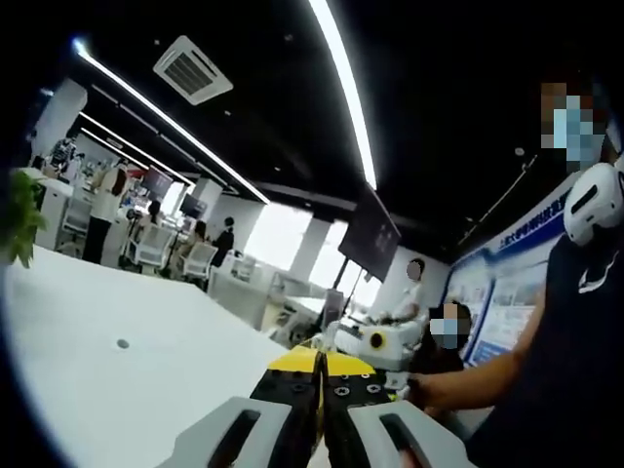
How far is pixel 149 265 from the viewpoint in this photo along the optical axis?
1.97 meters

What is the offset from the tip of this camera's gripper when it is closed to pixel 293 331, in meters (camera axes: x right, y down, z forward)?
(-0.343, 0.885, 2.246)

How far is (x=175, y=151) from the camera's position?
4.07m

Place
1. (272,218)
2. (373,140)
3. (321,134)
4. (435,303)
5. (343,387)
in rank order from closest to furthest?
(343,387) → (373,140) → (321,134) → (435,303) → (272,218)

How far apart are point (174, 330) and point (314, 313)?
5.726 ft

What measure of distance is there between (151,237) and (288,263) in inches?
139.48

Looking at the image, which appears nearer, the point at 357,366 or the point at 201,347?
the point at 357,366

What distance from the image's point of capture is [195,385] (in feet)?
1.21

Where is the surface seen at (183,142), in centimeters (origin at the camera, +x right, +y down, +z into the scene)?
(-332.2, -268.2, 357.0)

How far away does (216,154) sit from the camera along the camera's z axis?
11.526 ft

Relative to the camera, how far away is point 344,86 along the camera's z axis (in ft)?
3.99

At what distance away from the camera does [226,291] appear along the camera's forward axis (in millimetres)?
1183

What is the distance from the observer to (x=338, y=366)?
85 millimetres

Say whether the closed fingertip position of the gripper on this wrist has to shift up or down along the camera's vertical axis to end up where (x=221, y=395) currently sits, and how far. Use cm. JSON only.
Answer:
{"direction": "down", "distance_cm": 30.7}

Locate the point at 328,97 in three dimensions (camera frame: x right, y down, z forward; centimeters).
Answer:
(6.1, -171.5, 176.4)

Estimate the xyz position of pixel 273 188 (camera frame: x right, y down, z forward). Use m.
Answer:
(-1.175, -1.585, 4.688)

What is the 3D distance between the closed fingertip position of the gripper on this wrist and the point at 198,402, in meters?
0.45

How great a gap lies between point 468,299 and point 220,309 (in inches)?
125.34

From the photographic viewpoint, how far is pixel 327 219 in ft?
17.54

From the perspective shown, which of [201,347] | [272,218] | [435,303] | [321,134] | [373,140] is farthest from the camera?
[272,218]

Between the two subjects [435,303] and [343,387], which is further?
[435,303]

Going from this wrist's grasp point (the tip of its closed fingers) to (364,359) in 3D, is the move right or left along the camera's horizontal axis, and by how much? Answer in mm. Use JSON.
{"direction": "right", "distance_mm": 63}

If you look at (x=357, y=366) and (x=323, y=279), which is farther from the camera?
(x=323, y=279)

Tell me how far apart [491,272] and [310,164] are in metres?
3.30

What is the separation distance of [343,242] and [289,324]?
169.7 cm

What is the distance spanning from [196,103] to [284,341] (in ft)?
10.29

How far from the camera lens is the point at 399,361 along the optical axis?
0.23 meters
